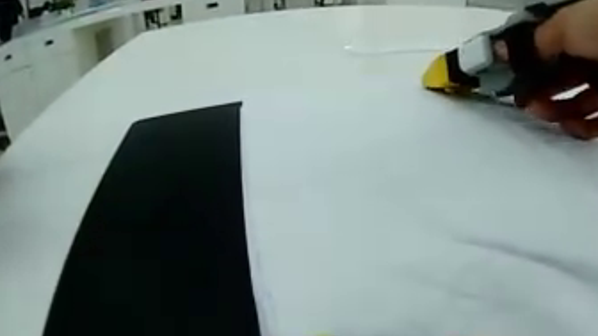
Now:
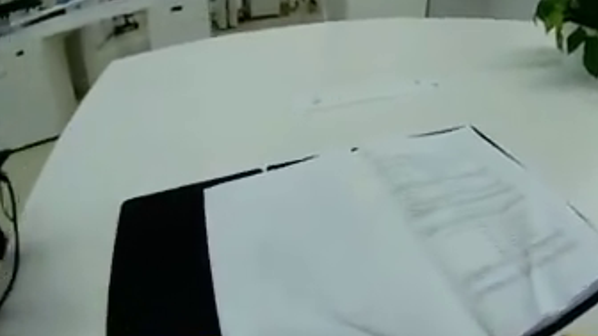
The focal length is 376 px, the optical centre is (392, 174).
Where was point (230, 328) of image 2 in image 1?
[263, 253]
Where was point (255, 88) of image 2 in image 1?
[303, 40]
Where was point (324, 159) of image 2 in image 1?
[397, 82]
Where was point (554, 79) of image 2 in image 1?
out of view
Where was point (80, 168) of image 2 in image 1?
[91, 102]
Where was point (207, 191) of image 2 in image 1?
[242, 108]
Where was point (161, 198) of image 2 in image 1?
[183, 116]
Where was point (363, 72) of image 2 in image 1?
[423, 33]
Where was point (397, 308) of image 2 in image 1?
[541, 223]
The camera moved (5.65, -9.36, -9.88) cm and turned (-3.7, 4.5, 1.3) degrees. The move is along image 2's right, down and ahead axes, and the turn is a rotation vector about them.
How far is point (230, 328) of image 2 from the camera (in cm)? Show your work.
Same point in image 1: (263, 253)
Lens distortion: too large to triangulate
Estimated depth ~ 25.7 cm
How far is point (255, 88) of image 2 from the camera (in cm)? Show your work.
Same point in image 1: (303, 40)
Lens distortion: too large to triangulate
Estimated depth ~ 64.4 cm
